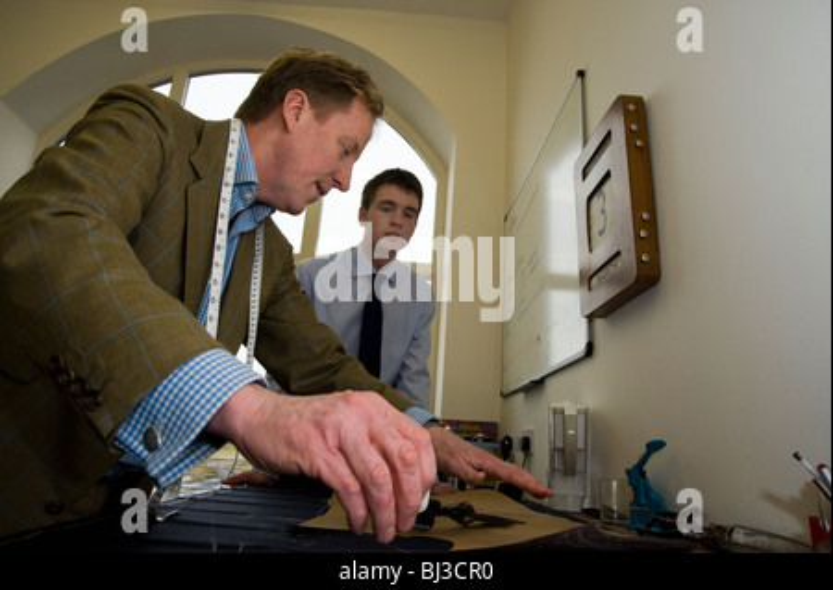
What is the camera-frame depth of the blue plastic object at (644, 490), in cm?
93.0
